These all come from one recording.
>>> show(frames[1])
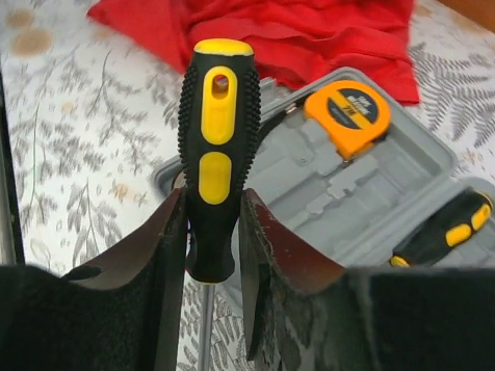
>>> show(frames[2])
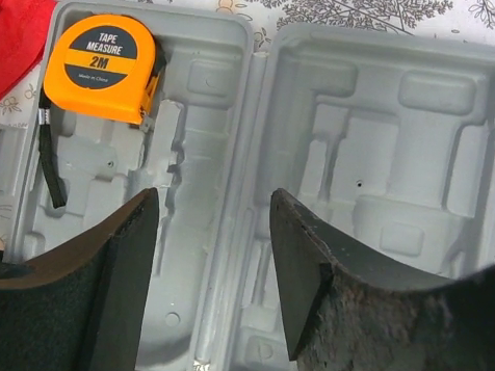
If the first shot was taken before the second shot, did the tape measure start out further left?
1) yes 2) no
2
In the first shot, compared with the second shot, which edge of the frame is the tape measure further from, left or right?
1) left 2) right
1
